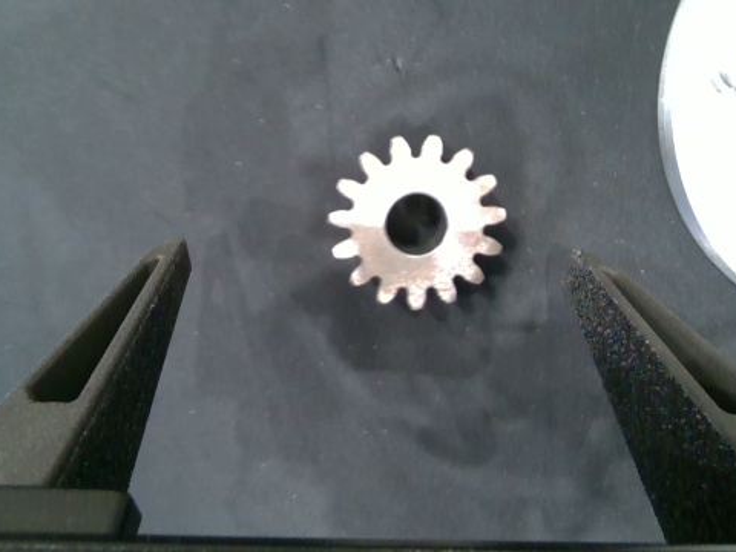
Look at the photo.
Prompt: I'd like to know the distance between the gear at x=417, y=220 and the spot at x=267, y=114.
Response: Approximately 52 mm.

Prompt: What distance is the spot at x=592, y=313 from the camera at?
Response: Approximately 114 mm.

Prompt: how far apart the spot at x=351, y=434 and the spot at x=614, y=367
Response: Approximately 83 mm.

Prompt: Depth to the gear at x=417, y=220, please.
Response: Approximately 132 mm.

Prompt: What is the distance between the camera and the spot at x=526, y=31?
Response: Approximately 133 mm.

Prompt: Tell me the distance from the camera to the spot at x=640, y=197.
Response: Approximately 142 mm.

Prompt: What's the distance to the spot at x=614, y=367 from the camera position?
Response: Approximately 106 mm.

